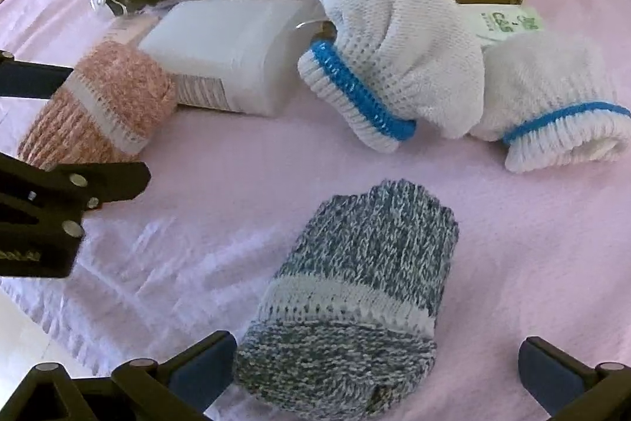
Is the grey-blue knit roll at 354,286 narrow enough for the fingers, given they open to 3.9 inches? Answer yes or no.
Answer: Yes.
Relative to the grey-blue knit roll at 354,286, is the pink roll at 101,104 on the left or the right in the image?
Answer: Left.
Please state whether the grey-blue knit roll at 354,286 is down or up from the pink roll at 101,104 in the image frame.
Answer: Down.
